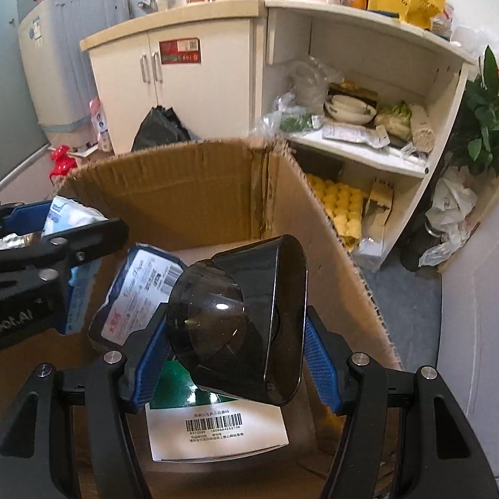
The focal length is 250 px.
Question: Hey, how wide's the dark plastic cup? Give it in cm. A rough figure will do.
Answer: 6 centimeters

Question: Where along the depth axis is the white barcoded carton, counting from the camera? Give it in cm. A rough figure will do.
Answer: 13 centimeters

